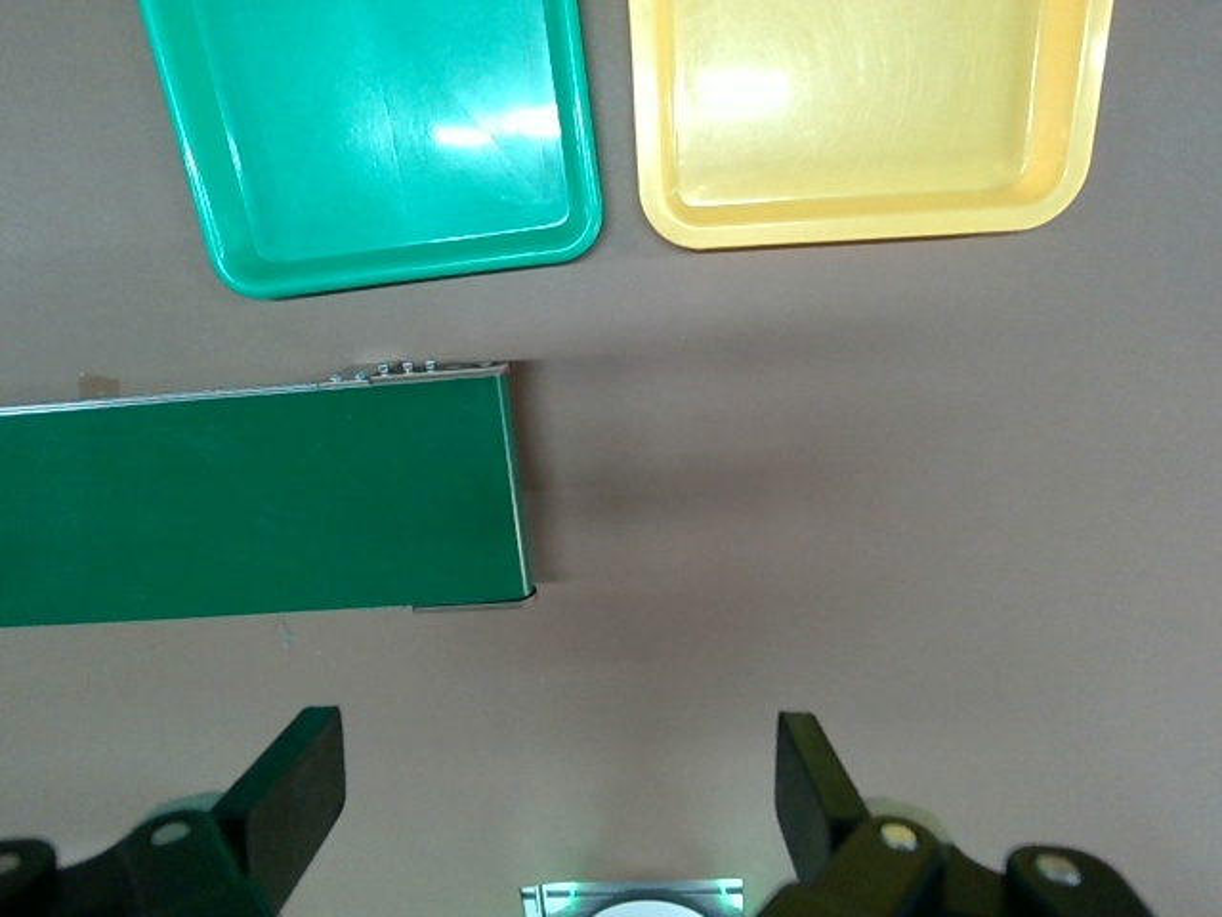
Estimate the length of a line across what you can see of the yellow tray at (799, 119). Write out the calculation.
True size ≈ 26.9 cm
Opposite edges: (636, 124), (1095, 124)
Apparent size = 1095 − 636 = 459 px
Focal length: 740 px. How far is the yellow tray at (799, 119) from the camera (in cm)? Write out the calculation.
Depth = focal length × true size ÷ apparent size = 740 × 26.9 ÷ 459 = 43.4 cm
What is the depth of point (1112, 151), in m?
0.450
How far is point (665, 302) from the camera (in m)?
0.490
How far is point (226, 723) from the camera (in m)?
0.613
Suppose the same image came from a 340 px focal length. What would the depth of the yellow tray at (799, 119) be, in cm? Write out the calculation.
Depth = focal length × true size ÷ apparent size = 340 × 26.9 ÷ 459 = 19.9 cm
